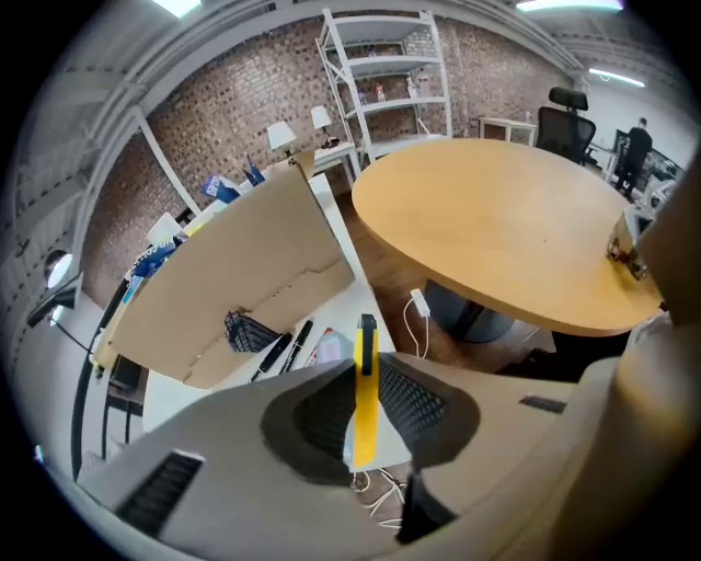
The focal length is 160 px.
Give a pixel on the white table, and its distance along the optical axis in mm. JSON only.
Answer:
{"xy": [357, 300], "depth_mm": 178}

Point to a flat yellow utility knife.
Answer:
[364, 409]

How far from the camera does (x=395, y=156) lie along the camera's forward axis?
600mm

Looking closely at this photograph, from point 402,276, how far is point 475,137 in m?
2.803

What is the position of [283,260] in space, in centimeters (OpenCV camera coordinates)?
(-6.5, -1.1, 12.2)

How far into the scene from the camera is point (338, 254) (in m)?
0.152

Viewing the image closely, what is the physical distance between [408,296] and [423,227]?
887 millimetres

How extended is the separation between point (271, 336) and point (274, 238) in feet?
0.360

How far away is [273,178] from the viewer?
9.2 centimetres

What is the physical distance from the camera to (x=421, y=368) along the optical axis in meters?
0.076

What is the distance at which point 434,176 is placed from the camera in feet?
1.246

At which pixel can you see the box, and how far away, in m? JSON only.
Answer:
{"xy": [225, 274], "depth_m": 0.099}

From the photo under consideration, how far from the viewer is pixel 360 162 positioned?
67.93 inches

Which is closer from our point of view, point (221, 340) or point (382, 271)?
point (221, 340)

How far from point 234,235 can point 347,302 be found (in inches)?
4.93

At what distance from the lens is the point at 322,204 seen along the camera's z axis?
0.387 metres

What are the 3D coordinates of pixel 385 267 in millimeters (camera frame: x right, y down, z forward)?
(159, -49, 1290)

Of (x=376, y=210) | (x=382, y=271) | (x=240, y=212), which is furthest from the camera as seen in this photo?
(x=382, y=271)

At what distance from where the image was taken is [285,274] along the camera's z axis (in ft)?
0.424

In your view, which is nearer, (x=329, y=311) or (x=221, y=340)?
(x=221, y=340)
